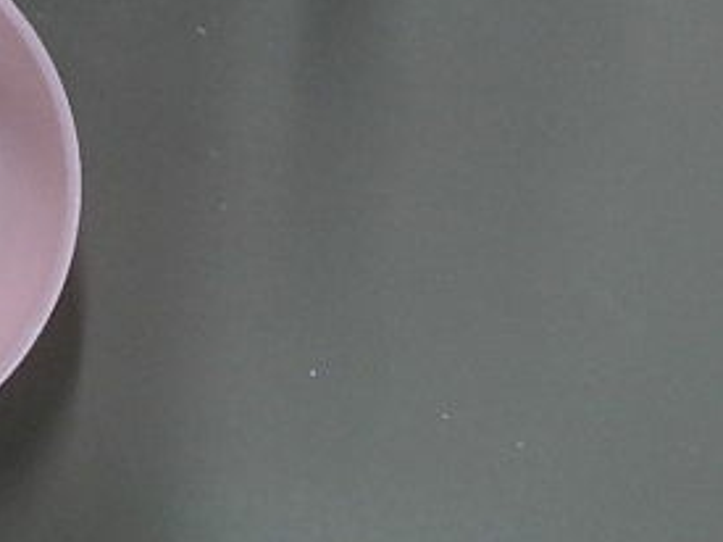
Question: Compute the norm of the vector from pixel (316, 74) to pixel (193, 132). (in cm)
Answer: ~3.9 cm

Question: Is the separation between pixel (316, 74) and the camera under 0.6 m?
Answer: yes

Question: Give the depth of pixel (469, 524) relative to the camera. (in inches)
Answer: ~13.9 in

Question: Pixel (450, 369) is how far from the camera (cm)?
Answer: ~35.0 cm

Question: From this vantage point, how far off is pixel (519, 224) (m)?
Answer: ~0.350 m

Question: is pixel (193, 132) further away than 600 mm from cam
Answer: no

